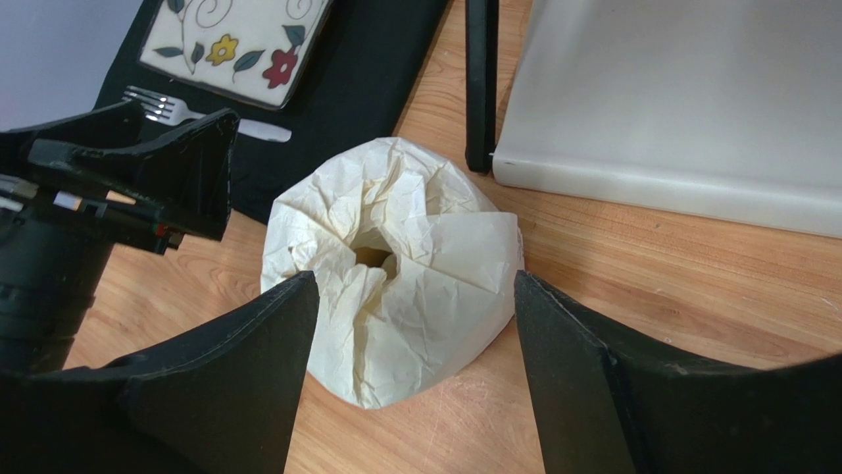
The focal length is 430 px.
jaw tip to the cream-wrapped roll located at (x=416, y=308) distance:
2 centimetres
